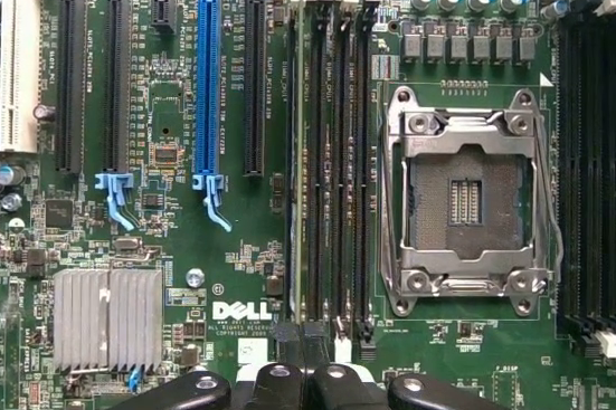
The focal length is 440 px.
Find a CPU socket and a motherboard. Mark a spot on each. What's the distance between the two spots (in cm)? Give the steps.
CPU socket: at (461, 191), depth ≈ 19.9 cm
Motherboard: at (252, 114), depth ≈ 19.5 cm
Offset in the image plane ≈ 10.1 cm
Depth offset = 19.9 − 19.5 = 0.4 cm
Straight-line distance = √(offset in the image plane² + depth offset²) = √(10.1² + 0.4²) = 10.1 cm
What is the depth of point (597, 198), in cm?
19.8
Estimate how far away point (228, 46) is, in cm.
20.1
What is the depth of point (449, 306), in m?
0.200
